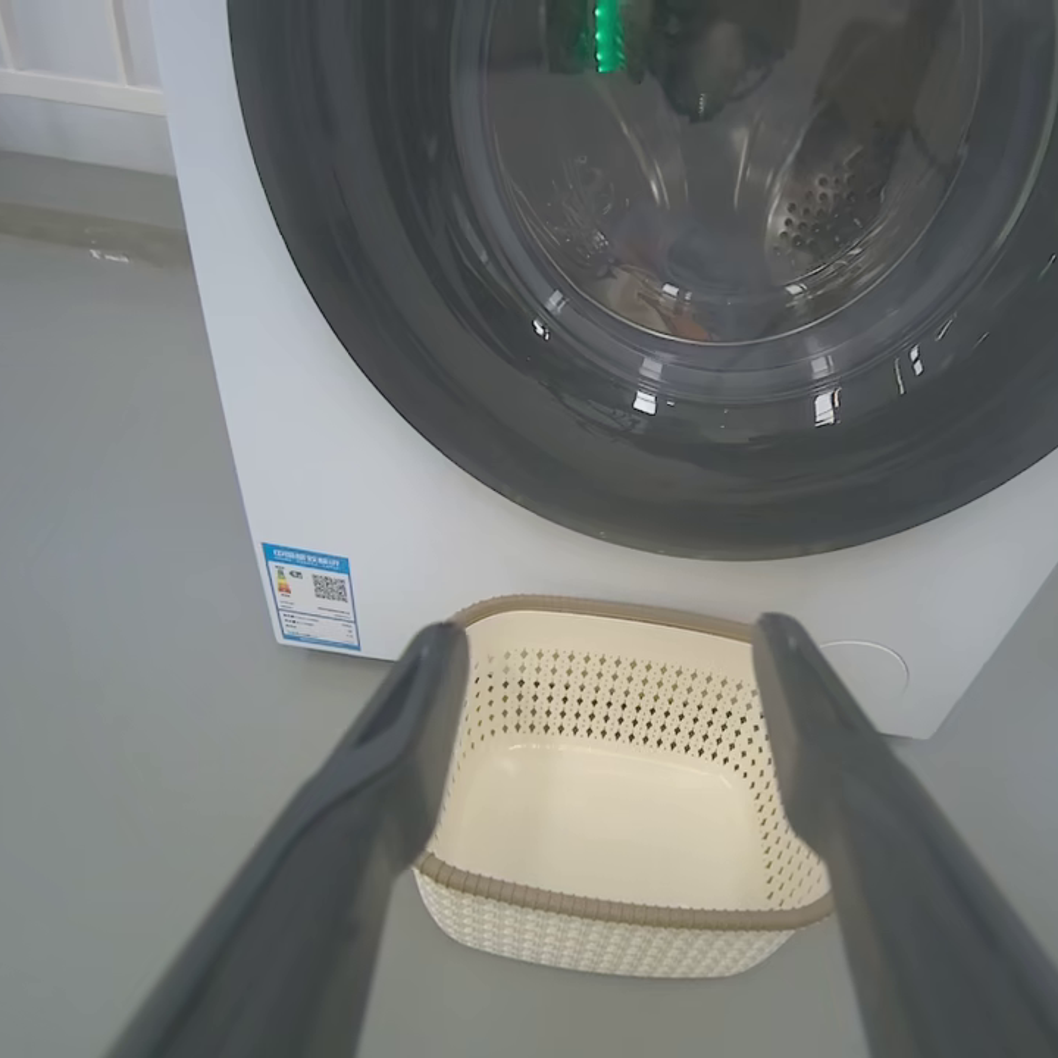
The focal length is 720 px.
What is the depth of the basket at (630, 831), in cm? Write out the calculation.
True size ≈ 22.0 cm
Edge pixels: (612, 972), (659, 610)
Size in the image = √((659 − 612)² + (972 − 610)²) = 365 px
Depth = focal length × true size ÷ size in the image = 720 × 22.0 ÷ 365 = 43.4 cm
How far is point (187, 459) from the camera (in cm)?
69.9
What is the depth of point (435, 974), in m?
0.41
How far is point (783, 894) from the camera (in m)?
0.44
